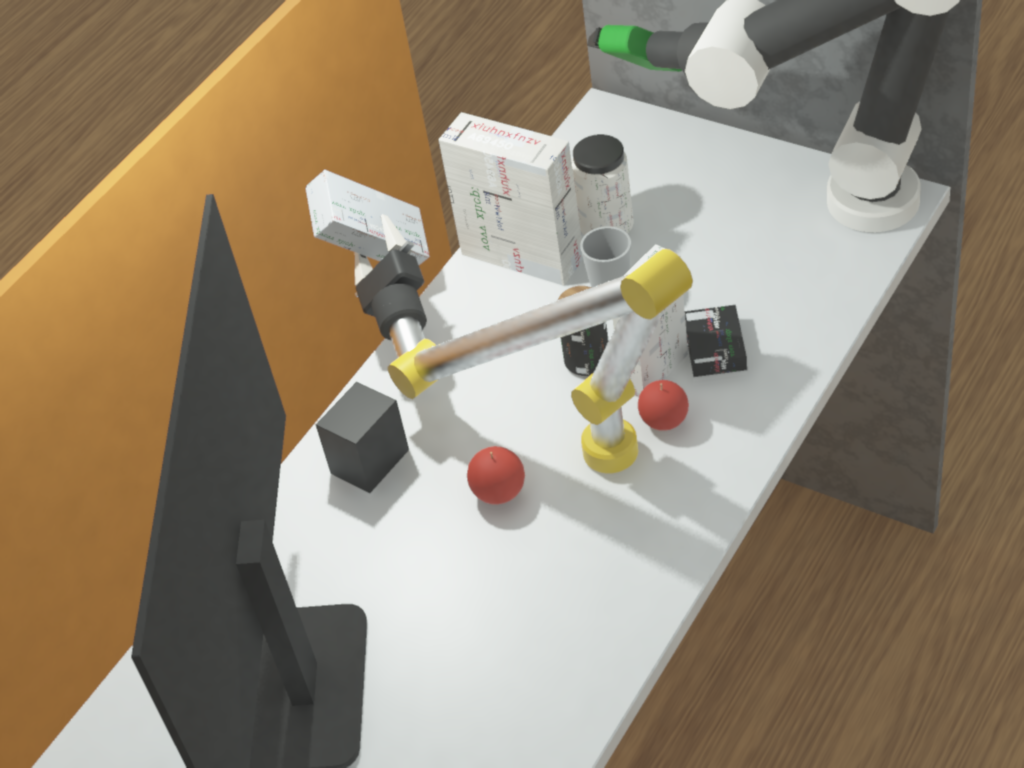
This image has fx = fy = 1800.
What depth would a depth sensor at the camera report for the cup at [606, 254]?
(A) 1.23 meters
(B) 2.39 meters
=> (B)
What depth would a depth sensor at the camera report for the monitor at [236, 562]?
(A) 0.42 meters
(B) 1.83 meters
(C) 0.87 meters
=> (B)
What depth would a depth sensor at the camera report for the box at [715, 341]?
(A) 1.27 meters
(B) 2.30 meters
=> (B)
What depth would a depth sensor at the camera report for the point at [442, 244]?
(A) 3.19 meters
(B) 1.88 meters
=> (A)
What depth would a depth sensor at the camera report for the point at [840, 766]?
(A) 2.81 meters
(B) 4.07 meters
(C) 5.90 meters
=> (A)
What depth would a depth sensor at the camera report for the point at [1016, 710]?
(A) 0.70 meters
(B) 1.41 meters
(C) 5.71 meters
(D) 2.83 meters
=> (D)
